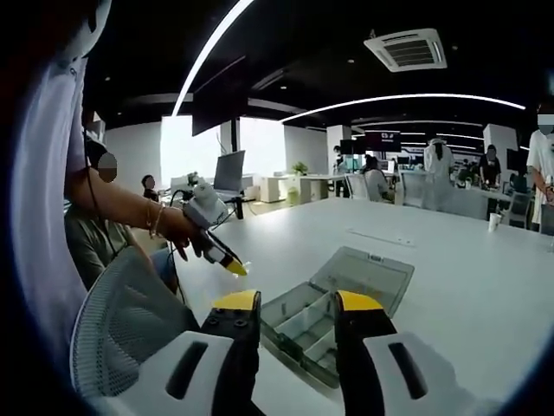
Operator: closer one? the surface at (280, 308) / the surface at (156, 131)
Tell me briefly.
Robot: Pretty sure it's the surface at (280, 308).
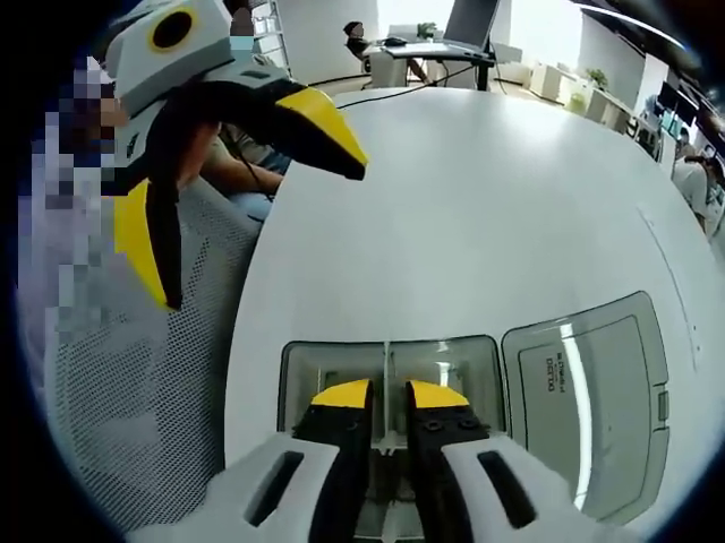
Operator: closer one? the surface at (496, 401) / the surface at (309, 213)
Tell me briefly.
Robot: Pretty sure it's the surface at (496, 401).
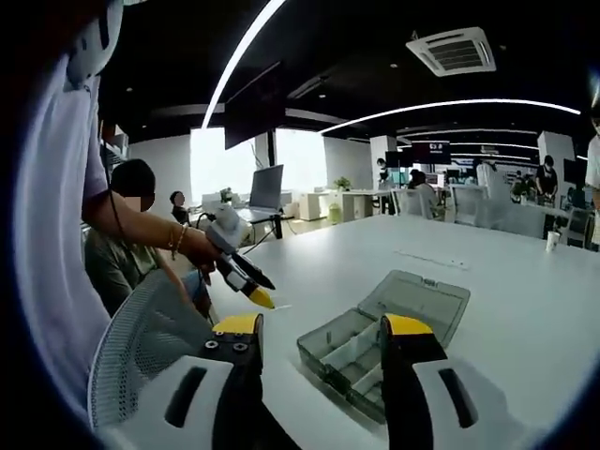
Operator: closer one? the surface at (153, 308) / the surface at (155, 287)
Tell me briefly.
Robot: Pretty sure it's the surface at (153, 308).
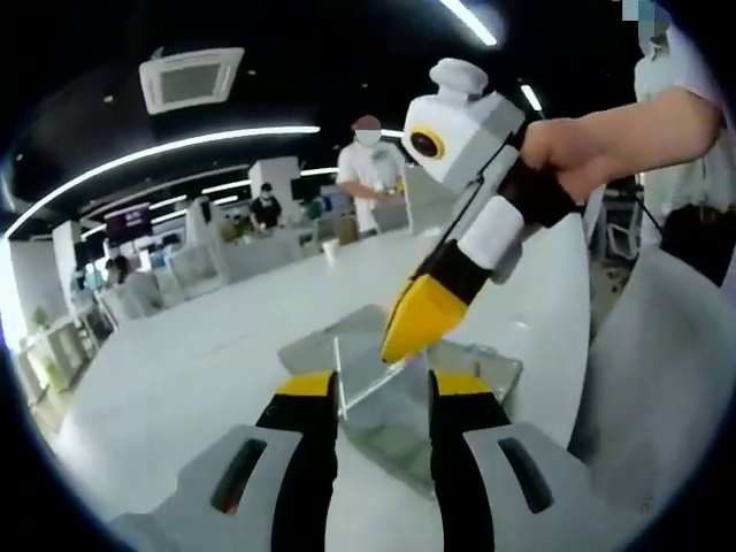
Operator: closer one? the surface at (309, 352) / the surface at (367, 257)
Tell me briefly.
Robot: Pretty sure it's the surface at (309, 352).
